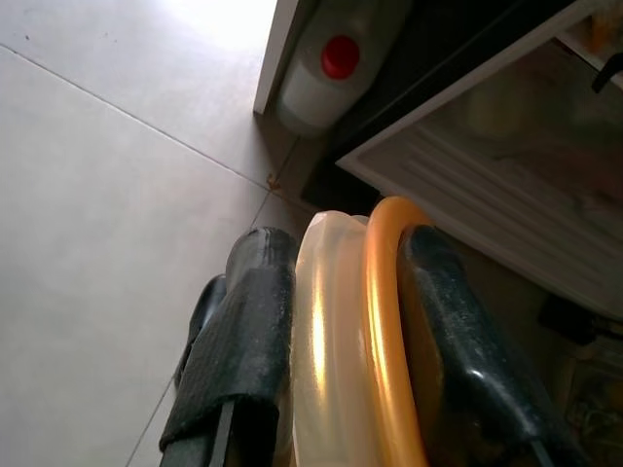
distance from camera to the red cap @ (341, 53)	41.4 cm
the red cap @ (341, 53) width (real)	3.9 cm
